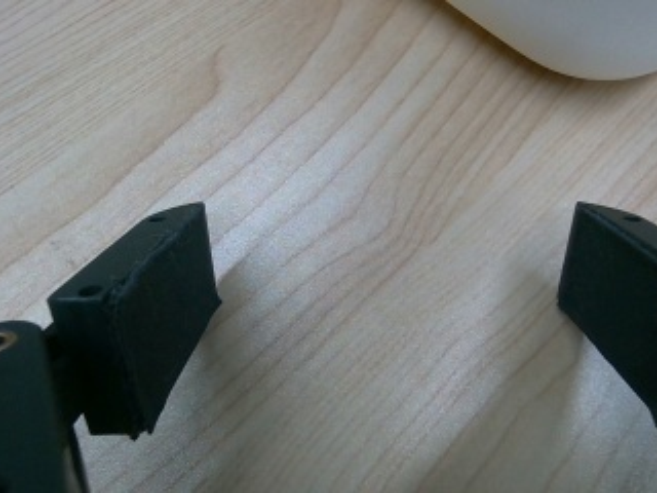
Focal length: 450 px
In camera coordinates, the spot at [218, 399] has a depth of 96 millimeters.
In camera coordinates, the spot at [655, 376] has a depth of 65 millimeters.
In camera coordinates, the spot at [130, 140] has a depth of 123 millimeters.
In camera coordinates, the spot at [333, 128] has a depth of 122 millimeters.
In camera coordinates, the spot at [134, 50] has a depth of 137 millimeters.
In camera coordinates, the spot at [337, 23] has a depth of 137 millimeters.
